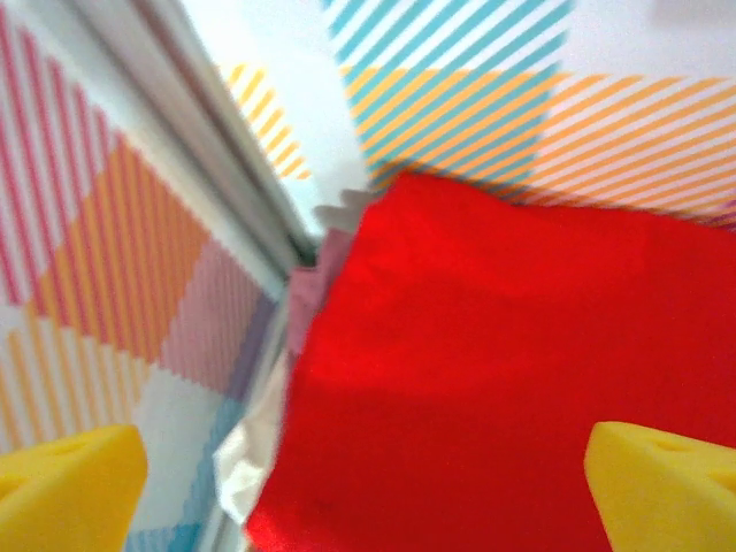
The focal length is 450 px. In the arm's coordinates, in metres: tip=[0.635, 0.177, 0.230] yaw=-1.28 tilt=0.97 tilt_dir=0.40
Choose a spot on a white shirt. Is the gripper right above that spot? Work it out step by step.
White shirt: pixel (245, 465)
Where the gripper would land: (408, 487)
Offset right in the image ≈ -0.094 m
Offset up in the image ≈ 0.016 m
Image right, in the arm's axes = (cos(yaw), sin(yaw)) = (cos(-1.28), sin(-1.28)) = (0.287, -0.958)
Image up, in the arm's axes = (-sin(yaw), cos(yaw)) = (0.958, 0.287)
Move = offset right × image right + offset up × image up = -0.094 × (0.287, -0.958) + 0.016 × (0.958, 0.287) = (-0.012, 0.095) m
New position = tip + move = (0.635, 0.177) + (-0.012, 0.095) = (0.623, 0.272) m
Length of the move = √((-0.012)² + 0.095²) = 0.096 m
Lined up (within 0.02 m)? 0.096 ≥ 0.02, so no
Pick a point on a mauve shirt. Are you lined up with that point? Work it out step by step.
Mauve shirt: pixel (326, 270)
Where the gripper would land: (408, 487)
Offset right in the image ≈ -0.040 m
Offset up in the image ≈ 0.112 m
Image right, in the arm's axes = (cos(yaw), sin(yaw)) = (cos(-1.28), sin(-1.28)) = (0.287, -0.958)
Image up, in the arm's axes = (-sin(yaw), cos(yaw)) = (0.958, 0.287)
Move = offset right × image right + offset up × image up = -0.040 × (0.287, -0.958) + 0.112 × (0.958, 0.287) = (0.096, 0.070) m
New position = tip + move = (0.635, 0.177) + (0.096, 0.070) = (0.731, 0.247) m
Length of the move = √(0.096² + 0.070²) = 0.119 m
Lined up (within 0.02 m)? 0.119 ≥ 0.02, so no
